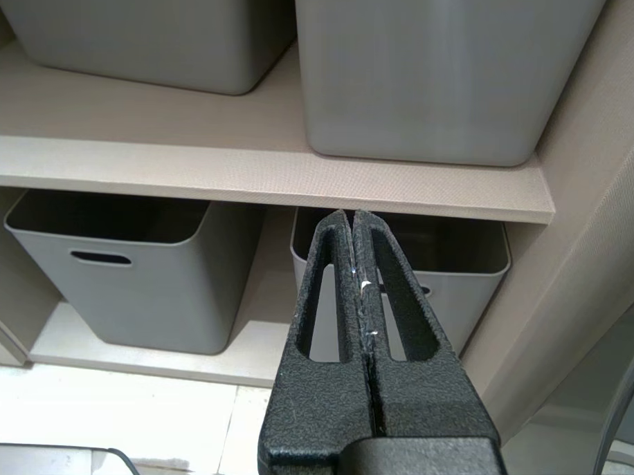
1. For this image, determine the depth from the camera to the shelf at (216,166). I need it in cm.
47 cm
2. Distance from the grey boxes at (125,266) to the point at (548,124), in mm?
523 mm
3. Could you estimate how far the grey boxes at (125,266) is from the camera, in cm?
59 cm
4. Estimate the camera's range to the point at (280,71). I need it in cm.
61 cm
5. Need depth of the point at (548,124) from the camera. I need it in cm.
44 cm
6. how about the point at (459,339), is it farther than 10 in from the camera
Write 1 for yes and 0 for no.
1
